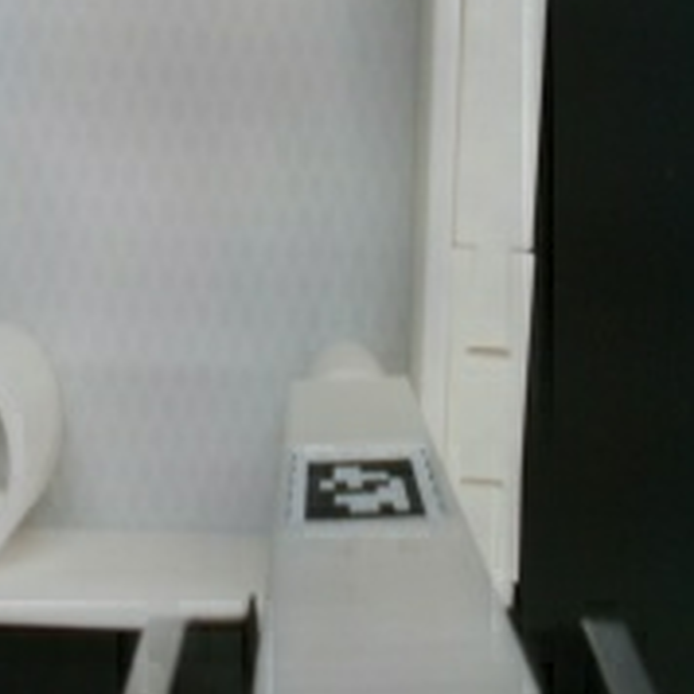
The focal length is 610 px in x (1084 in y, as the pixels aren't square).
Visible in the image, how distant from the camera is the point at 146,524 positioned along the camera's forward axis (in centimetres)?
19.1

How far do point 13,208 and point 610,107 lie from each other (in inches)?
7.00

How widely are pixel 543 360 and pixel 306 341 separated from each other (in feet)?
0.245

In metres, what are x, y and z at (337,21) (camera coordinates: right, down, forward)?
(-0.003, -0.054, 0.180)

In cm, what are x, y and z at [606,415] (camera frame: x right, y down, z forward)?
(8.2, 1.2, 19.7)

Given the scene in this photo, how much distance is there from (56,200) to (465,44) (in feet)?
0.391

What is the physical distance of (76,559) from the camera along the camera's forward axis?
177mm

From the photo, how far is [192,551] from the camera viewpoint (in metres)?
0.185

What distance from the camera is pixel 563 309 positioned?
19.3 centimetres

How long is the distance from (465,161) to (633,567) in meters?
0.101

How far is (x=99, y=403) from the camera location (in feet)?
0.613

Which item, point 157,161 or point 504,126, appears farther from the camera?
point 157,161

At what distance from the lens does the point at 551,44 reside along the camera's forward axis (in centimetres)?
18.5

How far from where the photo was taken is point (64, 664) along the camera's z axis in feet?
0.648

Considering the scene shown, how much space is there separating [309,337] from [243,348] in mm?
20

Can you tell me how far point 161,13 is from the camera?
177 millimetres

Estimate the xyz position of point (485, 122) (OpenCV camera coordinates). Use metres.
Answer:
(0.036, -0.033, 0.159)

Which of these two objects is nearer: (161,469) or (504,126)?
(504,126)

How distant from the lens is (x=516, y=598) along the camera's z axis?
20.2cm

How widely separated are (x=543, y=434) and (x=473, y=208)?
5.8 centimetres

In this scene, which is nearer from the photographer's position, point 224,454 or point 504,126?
point 504,126
